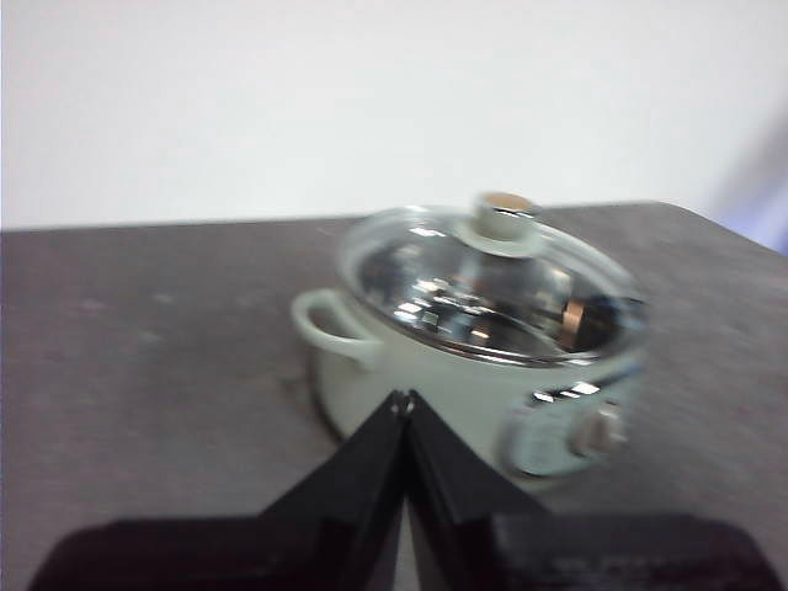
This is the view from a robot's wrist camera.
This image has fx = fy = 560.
<question>Splitting the photo down the middle, which half would be wrong to throw away if the knob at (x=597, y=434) is needed, left or right?</question>
<answer>Right</answer>
<question>To centre the knob in a zoomed-in view, which direction should the view window pan, right or left?</question>
<answer>Right</answer>
